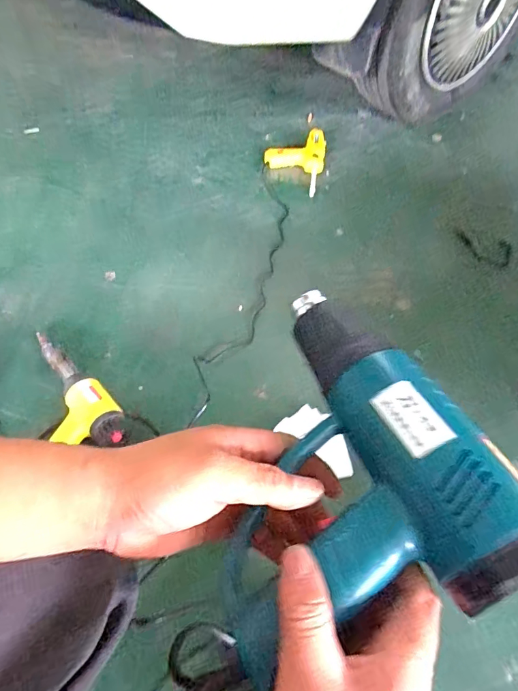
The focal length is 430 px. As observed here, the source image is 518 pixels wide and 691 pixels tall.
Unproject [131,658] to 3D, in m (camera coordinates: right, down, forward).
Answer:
(-0.156, 0.383, 0.531)

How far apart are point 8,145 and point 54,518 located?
1.388m

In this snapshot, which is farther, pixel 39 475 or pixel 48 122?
pixel 48 122

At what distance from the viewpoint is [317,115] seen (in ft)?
4.928

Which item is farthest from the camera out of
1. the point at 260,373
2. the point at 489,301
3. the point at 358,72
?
the point at 358,72

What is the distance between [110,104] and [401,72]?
3.292 feet

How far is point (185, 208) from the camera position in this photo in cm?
115.4

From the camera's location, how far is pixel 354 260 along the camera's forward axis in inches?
40.61

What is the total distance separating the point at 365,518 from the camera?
0.264 meters

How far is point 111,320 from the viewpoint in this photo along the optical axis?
0.904m

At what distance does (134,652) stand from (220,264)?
755 millimetres

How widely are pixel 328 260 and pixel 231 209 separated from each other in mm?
311

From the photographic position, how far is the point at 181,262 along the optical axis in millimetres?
1022

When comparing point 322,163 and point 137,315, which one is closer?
point 137,315

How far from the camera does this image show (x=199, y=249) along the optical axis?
41.45 inches

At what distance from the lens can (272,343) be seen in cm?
86.6

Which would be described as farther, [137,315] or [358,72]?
[358,72]

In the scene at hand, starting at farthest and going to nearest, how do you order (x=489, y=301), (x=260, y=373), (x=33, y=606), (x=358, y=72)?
(x=358, y=72) → (x=489, y=301) → (x=260, y=373) → (x=33, y=606)

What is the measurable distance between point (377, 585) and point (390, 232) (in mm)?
974

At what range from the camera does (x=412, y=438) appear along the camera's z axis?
0.256 m

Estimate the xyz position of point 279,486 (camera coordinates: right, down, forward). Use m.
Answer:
(0.012, 0.087, 0.266)

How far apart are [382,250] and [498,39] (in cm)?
86.3

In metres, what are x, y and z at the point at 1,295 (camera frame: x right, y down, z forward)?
(-0.543, -0.106, 0.915)
